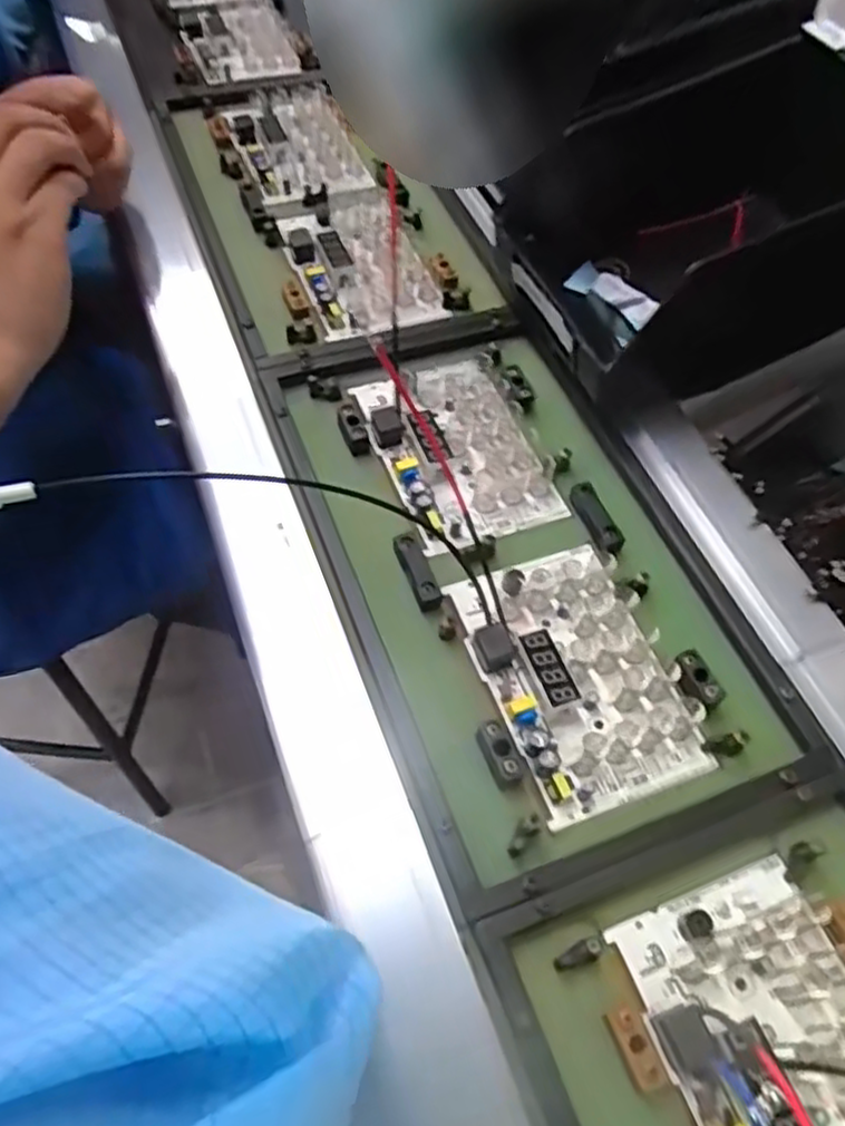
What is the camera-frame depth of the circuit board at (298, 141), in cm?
62.8
